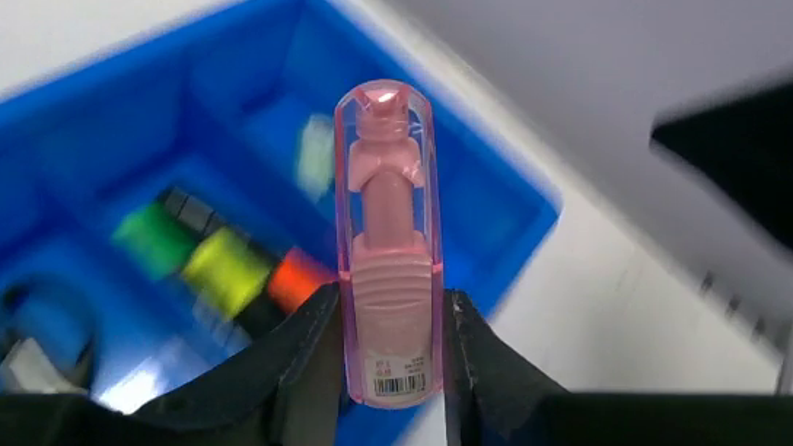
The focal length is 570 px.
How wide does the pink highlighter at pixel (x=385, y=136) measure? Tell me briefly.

The estimated width of the pink highlighter at pixel (x=385, y=136) is 2.4 centimeters.

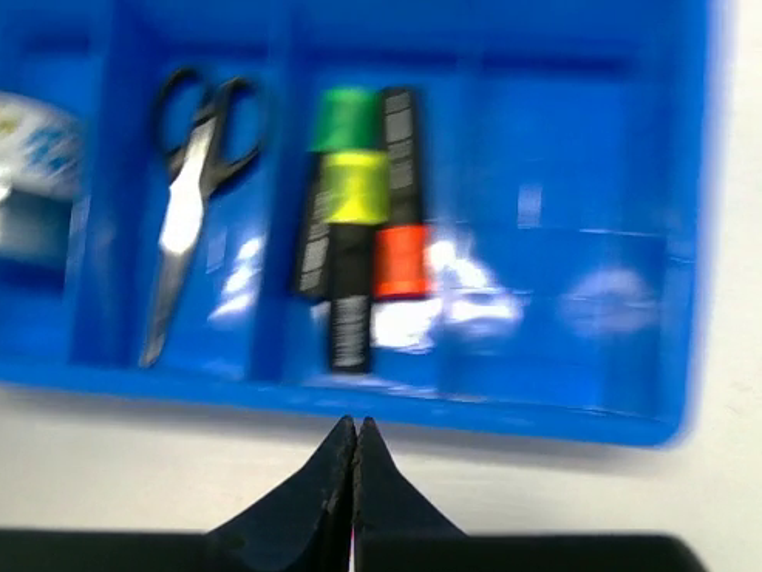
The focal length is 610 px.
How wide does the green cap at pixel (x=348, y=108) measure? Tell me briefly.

The estimated width of the green cap at pixel (x=348, y=108) is 3.1 centimeters.

